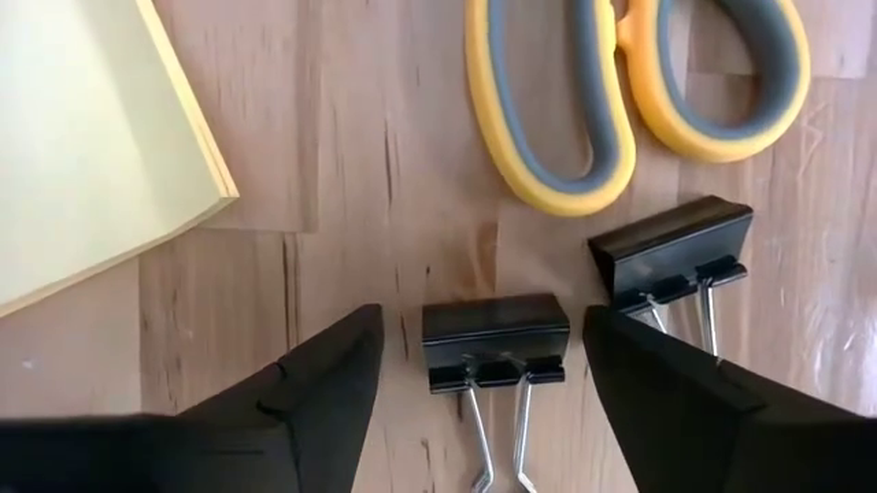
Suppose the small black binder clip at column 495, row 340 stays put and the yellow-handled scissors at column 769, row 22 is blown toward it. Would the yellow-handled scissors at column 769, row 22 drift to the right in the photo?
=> no
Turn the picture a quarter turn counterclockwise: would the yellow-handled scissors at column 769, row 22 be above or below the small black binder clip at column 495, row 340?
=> above
